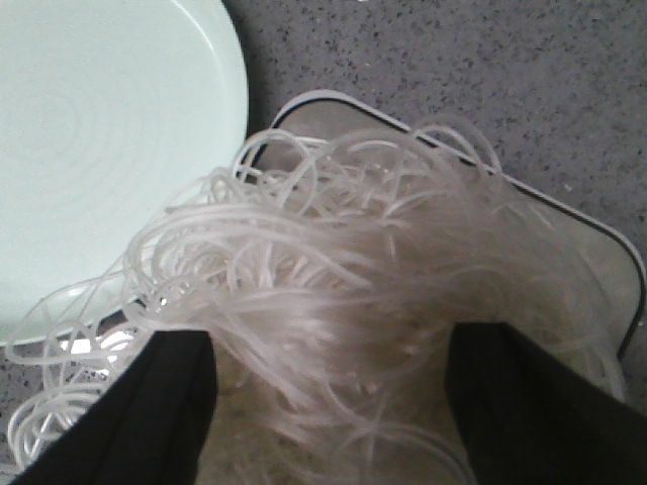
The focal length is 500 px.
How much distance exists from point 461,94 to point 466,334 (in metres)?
0.15

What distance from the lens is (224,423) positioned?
0.11 meters

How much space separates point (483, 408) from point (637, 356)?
14.4 cm

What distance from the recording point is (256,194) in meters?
0.16

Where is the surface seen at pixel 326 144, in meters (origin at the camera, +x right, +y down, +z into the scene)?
(0.002, -0.032, 0.185)

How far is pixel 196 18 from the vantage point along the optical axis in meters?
0.22

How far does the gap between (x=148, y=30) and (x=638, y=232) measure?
0.23m

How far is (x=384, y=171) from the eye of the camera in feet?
0.54

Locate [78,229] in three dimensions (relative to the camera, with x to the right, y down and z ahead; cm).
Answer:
(-10.0, 0.0, 20.7)

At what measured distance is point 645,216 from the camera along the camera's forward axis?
21.1cm

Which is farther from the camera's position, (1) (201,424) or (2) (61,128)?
(2) (61,128)

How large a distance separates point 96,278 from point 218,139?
7.5cm

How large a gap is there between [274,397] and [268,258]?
3.4cm

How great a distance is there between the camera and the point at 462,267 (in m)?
0.14

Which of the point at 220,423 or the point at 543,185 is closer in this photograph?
the point at 220,423

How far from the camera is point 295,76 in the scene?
8.65 inches

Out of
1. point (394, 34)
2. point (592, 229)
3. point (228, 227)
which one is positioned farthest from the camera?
point (394, 34)

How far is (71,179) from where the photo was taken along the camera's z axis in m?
0.21

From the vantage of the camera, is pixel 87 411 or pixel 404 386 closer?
pixel 87 411

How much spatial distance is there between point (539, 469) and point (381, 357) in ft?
0.15

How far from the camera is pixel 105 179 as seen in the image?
211 mm

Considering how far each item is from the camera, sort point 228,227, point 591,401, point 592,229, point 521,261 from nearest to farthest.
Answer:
point 591,401 < point 228,227 < point 521,261 < point 592,229

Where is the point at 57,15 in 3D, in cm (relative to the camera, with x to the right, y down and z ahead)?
(-11.8, -9.7, 22.5)
